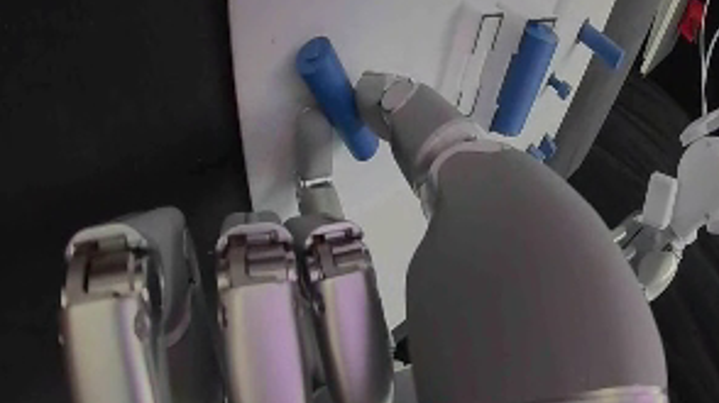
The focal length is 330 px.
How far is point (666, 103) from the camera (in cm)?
174.8
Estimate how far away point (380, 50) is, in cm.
13.8
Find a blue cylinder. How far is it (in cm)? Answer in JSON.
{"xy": [316, 59], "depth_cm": 10.9}
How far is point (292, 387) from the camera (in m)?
0.065
